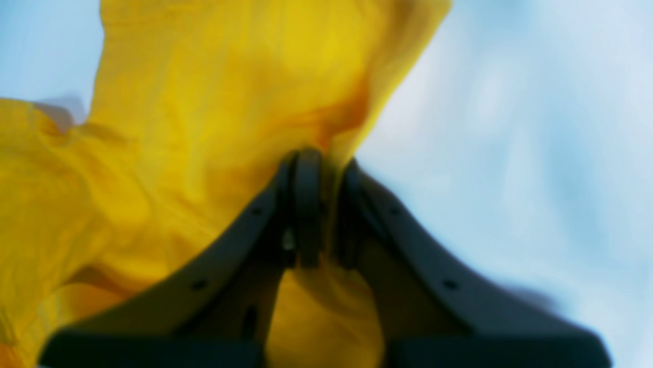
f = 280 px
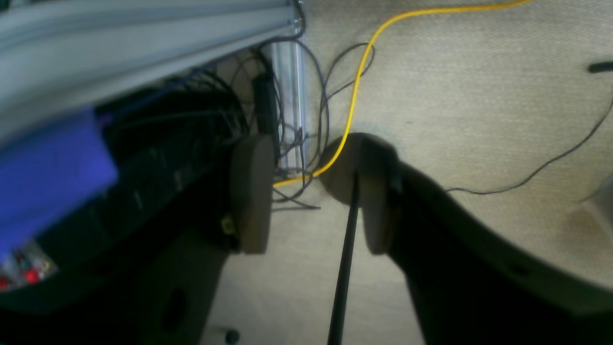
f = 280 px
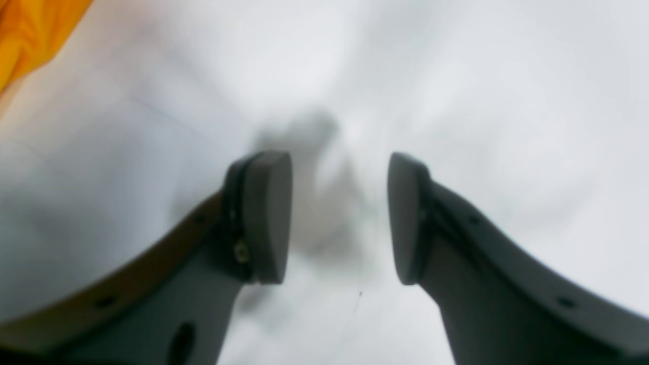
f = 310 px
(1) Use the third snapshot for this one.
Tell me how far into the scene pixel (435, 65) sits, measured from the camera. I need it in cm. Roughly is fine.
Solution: Close to 15 centimetres.
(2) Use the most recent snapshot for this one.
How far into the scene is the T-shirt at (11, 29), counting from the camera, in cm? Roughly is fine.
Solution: Around 13 centimetres.
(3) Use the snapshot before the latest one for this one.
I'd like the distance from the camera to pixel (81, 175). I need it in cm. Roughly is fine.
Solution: Looks like 17 centimetres.
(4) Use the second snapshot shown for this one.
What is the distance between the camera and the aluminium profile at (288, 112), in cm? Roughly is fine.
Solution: Roughly 62 centimetres from the viewpoint.
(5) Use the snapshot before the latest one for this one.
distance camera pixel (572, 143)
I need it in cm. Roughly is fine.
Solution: Close to 56 centimetres.
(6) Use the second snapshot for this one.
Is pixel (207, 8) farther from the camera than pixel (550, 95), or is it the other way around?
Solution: Pixel (550, 95) is deeper.
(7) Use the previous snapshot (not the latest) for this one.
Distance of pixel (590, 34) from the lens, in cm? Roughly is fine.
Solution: About 46 centimetres.
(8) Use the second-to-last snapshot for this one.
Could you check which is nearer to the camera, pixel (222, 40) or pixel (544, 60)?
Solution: Should be pixel (222, 40).
